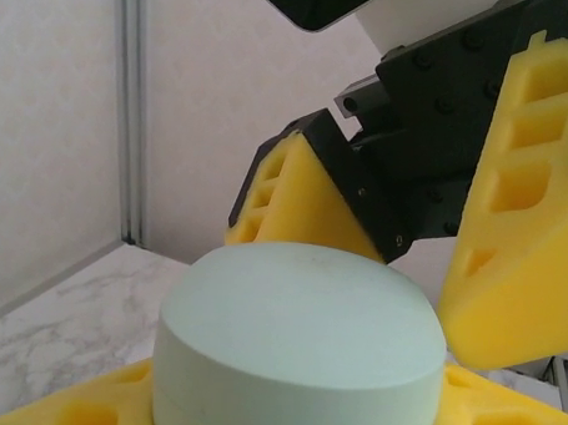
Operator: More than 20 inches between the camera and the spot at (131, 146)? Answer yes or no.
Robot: Yes
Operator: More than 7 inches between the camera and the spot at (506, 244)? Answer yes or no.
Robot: No
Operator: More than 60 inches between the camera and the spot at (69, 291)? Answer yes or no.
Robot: No
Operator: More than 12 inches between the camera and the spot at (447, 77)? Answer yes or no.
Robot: No
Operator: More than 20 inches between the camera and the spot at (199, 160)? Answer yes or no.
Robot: Yes
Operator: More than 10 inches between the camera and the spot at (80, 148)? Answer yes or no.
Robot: Yes
